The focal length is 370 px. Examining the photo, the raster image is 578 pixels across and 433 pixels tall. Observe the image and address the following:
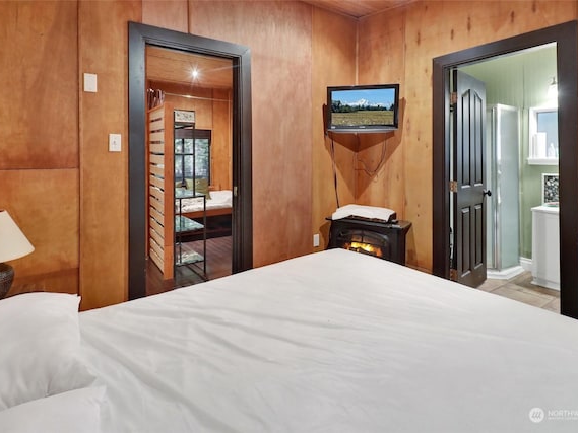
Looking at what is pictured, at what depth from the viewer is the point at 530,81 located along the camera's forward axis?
14.1 feet

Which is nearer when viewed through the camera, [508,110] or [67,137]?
[67,137]

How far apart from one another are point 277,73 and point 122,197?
1.82 metres

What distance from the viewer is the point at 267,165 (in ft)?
11.3

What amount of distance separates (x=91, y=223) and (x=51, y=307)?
1382 mm

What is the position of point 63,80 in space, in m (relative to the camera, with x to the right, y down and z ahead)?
(-1.44, -0.87, 2.33)

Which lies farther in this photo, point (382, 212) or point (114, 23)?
point (382, 212)

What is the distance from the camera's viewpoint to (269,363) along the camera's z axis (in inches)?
44.0

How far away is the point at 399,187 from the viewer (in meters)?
3.86

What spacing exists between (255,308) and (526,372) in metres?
0.93

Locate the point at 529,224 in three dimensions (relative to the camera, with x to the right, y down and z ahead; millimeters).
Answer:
(2825, 96, 4444)

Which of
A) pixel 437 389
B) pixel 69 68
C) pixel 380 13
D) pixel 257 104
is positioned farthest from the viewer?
pixel 380 13

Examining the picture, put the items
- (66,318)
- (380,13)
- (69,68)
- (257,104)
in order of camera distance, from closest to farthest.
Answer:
(66,318)
(69,68)
(257,104)
(380,13)

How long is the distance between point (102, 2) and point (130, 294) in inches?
79.4

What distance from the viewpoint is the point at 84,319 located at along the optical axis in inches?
56.3

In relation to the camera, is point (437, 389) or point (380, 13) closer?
point (437, 389)

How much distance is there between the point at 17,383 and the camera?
0.88 metres

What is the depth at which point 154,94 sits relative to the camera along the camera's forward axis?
5.55m

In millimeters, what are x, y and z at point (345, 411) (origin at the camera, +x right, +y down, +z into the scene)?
(139, 479, 916)

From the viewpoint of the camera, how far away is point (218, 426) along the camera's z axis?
858mm

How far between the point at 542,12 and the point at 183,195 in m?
4.10

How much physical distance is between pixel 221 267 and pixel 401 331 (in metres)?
3.45

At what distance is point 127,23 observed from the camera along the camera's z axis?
255 cm
